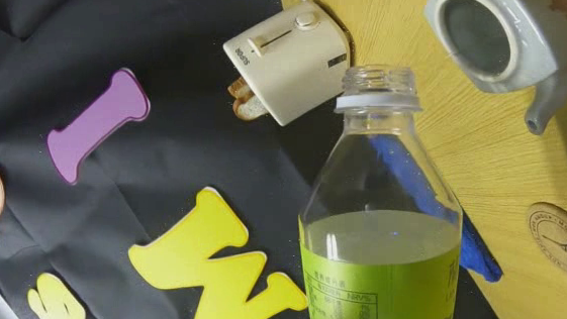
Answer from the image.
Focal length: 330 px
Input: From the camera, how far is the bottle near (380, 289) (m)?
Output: The distance from the camera to the bottle near (380, 289) is 0.082m.
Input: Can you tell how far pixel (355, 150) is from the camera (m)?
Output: Measured from the camera, pixel (355, 150) is 0.103m away.
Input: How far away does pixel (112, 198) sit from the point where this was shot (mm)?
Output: The z-distance from the camera to pixel (112, 198) is 704mm.
